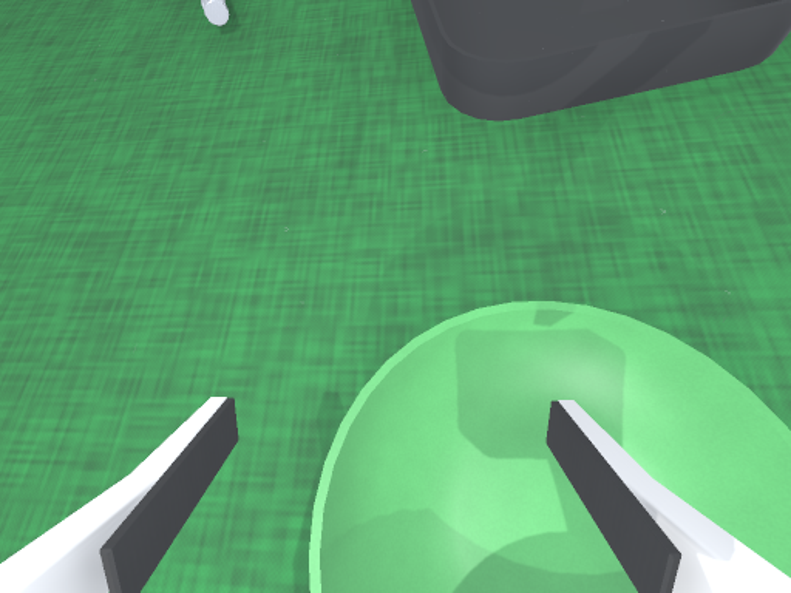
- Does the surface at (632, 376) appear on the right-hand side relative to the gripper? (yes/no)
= Yes
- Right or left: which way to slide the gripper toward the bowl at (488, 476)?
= right
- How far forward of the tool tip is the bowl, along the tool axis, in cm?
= 2.8
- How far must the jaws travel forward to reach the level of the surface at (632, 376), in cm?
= 3.1
